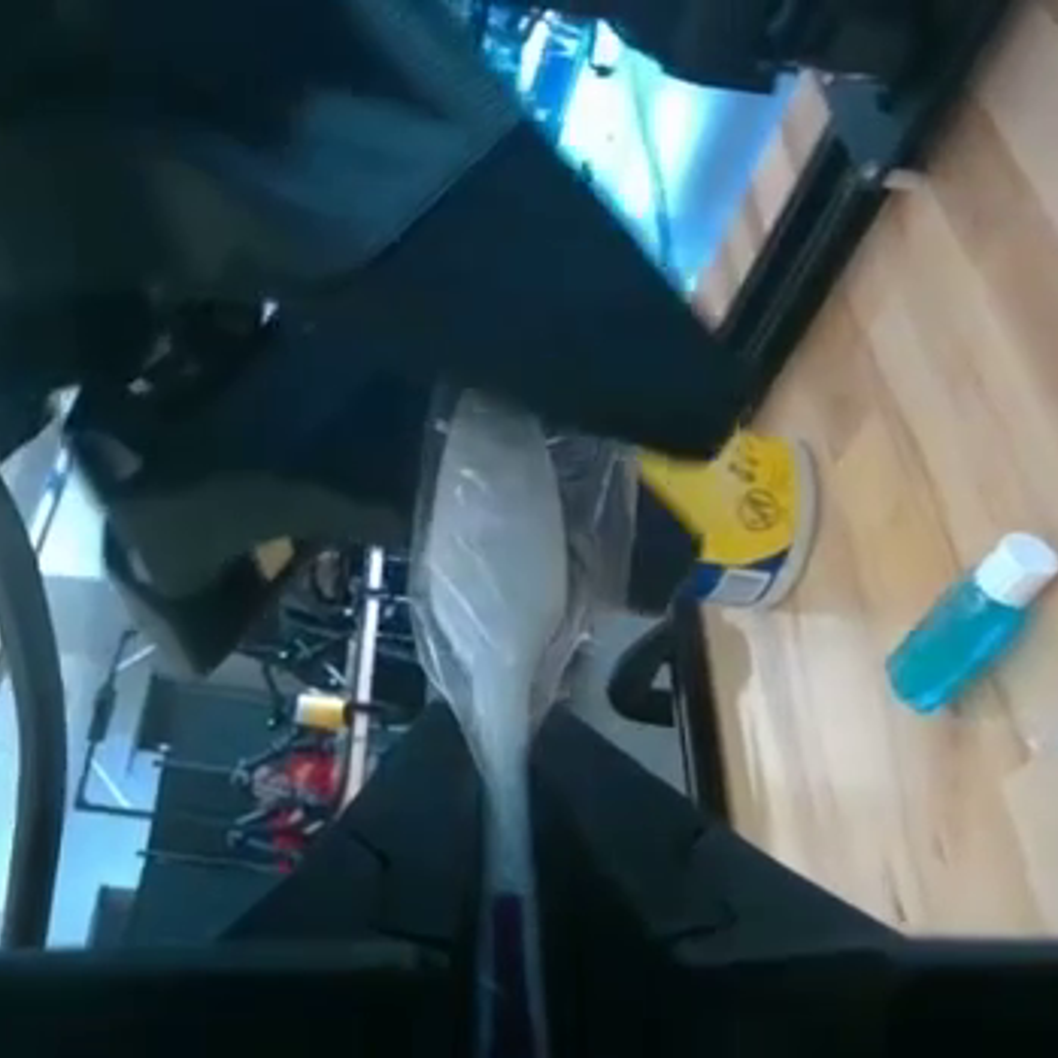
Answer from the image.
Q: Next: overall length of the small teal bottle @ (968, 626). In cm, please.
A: ~9.0 cm
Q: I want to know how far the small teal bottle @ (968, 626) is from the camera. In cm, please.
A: ~39.6 cm
